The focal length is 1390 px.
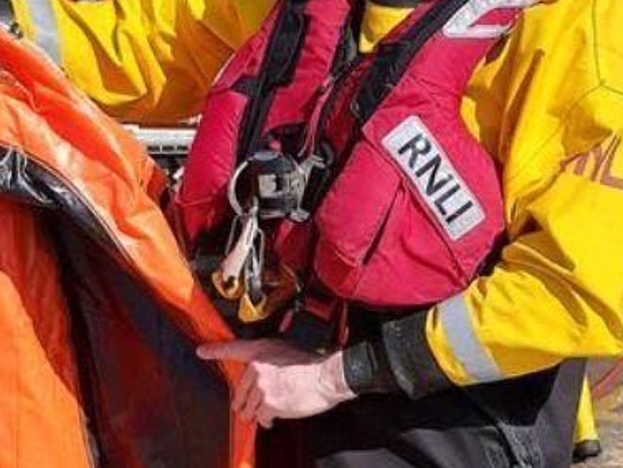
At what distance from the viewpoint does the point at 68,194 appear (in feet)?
5.89

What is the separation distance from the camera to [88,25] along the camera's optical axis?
2.03 metres

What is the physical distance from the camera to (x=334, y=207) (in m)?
1.57

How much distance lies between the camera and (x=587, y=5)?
158 cm

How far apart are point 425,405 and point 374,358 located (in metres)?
0.12

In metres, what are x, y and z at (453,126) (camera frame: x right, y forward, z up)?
(0.16, 1.57, 0.12)

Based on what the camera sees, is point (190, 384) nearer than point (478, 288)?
No

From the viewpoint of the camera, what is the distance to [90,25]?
6.65 ft

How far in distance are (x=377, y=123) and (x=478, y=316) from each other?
24 cm

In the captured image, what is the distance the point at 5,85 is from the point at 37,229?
27 centimetres

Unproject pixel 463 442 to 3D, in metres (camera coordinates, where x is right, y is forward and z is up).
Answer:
(0.18, 1.68, -0.25)

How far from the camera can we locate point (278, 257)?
5.52 ft

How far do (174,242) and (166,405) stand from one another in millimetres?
321

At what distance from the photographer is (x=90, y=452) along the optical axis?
2080 millimetres

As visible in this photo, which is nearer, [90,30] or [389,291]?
[389,291]

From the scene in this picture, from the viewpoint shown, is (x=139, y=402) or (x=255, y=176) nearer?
(x=255, y=176)

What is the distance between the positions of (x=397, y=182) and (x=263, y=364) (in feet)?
0.98

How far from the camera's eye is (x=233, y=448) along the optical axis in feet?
5.93

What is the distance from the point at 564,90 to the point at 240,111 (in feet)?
1.37

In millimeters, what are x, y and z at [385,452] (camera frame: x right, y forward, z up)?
(88, 1697, -262)

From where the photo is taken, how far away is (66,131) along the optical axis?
1831mm
